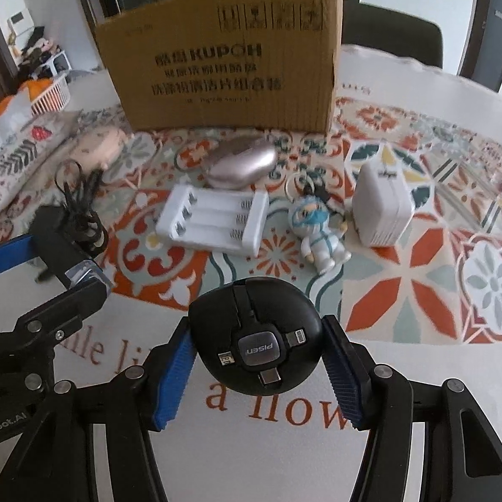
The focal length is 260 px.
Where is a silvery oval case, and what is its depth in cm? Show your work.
Location: (242, 166)
Edge pixels: (204, 174), (276, 151)
Size in pixels = √((276 - 204)² + (174 - 151)²) = 76 px
Actual size ≈ 5.8 cm
Distance from the camera = focal length × actual size / size in pixels = 260 × 5.8 / 76 = 19.8 cm
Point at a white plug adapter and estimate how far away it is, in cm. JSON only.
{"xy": [380, 204], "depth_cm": 13.7}
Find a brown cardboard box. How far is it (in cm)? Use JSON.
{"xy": [223, 61], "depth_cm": 17.9}
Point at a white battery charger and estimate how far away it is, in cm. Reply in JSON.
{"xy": [215, 221], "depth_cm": 18.4}
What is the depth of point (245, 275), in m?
0.169
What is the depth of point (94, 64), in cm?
116.3
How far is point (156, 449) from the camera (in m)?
0.118
